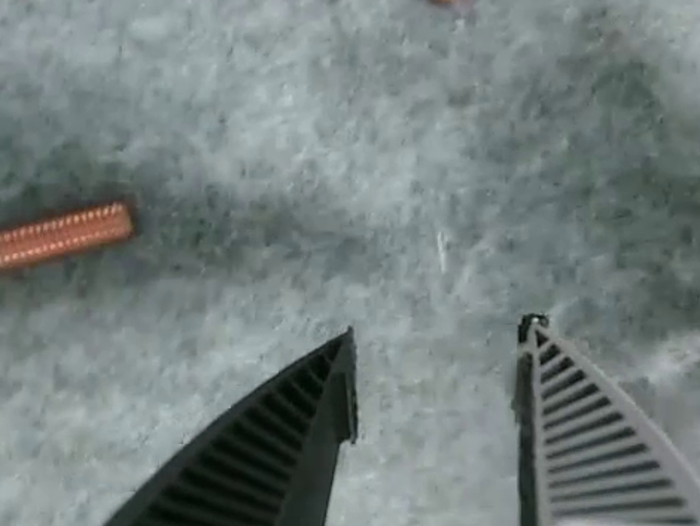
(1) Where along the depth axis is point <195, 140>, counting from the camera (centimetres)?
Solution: 15.2
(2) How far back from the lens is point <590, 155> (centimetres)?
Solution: 16.1
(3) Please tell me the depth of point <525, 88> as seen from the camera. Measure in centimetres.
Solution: 15.9
